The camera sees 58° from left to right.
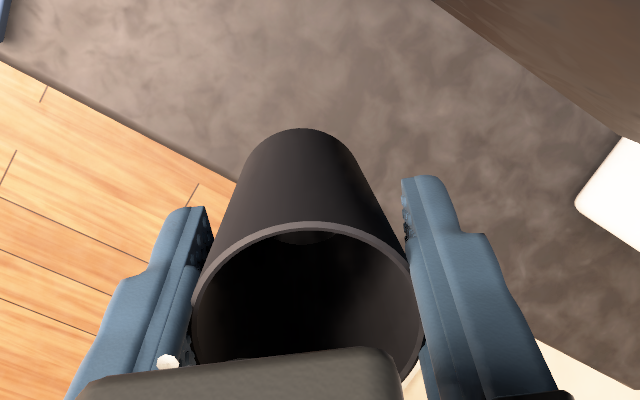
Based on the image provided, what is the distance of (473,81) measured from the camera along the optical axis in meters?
0.707

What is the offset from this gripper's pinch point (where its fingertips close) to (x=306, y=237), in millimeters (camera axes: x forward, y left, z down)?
(43, 2, 3)

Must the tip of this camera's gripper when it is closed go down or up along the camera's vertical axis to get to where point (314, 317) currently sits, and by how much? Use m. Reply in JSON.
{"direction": "down", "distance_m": 0.024}

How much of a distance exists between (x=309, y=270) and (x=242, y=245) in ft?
0.245

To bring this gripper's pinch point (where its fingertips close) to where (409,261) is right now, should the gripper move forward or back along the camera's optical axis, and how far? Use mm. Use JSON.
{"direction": "back", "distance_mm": 37}

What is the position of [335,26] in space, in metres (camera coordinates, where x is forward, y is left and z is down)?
(0.658, -0.018, -0.197)

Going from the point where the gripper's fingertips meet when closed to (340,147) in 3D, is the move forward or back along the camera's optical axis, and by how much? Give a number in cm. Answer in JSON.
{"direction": "forward", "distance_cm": 2.6}

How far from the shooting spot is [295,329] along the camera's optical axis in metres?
0.162

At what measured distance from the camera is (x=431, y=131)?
0.722 metres

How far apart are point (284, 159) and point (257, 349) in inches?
2.01

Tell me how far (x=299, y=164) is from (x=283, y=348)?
4.9cm

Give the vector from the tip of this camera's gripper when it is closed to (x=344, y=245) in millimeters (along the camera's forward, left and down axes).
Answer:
(33, -11, 5)

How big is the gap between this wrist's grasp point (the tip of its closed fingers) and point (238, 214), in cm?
3.0

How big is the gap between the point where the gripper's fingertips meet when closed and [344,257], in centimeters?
3.1

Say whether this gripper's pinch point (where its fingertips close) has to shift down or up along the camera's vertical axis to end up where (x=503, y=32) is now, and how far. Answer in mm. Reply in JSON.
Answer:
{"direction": "up", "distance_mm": 91}

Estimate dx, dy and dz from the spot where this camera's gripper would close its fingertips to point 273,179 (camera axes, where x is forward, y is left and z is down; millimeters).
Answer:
(-14, 9, -15)

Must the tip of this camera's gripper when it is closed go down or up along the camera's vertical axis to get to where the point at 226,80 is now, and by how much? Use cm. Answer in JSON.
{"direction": "up", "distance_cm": 14.6}

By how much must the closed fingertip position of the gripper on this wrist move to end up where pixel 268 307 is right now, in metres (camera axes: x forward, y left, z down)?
(0.008, 0.012, 0.021)

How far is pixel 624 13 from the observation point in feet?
0.516

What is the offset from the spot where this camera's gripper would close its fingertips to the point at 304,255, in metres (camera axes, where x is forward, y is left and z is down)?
(0.038, 0.002, 0.009)
